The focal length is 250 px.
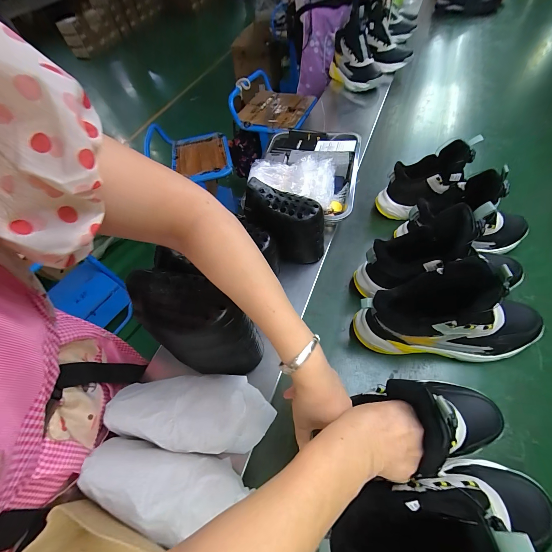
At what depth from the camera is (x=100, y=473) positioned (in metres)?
0.313

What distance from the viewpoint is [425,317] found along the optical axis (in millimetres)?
362

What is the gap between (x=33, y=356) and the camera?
20.0 cm

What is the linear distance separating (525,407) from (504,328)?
125 mm

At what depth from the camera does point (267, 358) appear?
1.481ft

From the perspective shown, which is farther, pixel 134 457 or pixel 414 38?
pixel 414 38

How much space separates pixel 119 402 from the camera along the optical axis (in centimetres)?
35.5

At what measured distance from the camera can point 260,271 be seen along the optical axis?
10.13 inches

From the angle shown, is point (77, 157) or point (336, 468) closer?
point (77, 157)

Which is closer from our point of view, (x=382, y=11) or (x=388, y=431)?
(x=388, y=431)

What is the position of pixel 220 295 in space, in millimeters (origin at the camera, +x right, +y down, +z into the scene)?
(-73, 26, 329)

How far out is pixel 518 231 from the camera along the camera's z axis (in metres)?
0.504

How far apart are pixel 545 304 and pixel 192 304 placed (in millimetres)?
632

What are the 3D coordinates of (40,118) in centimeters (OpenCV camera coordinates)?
(-12.8, -8.6, 13.7)

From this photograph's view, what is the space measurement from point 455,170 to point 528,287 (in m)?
0.265

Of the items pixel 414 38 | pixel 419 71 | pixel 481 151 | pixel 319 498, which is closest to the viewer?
pixel 319 498

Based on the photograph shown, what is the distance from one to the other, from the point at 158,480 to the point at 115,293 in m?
1.087

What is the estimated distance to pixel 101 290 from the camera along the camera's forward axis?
117.7 centimetres

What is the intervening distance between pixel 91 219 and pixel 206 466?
345 mm

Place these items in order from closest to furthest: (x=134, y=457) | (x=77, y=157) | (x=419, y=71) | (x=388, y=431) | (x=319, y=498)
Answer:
(x=77, y=157)
(x=319, y=498)
(x=388, y=431)
(x=134, y=457)
(x=419, y=71)

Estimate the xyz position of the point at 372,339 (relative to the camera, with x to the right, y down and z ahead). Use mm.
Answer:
(167, 110, 439)

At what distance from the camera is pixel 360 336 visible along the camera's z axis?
454mm

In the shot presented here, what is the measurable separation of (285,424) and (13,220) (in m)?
0.419
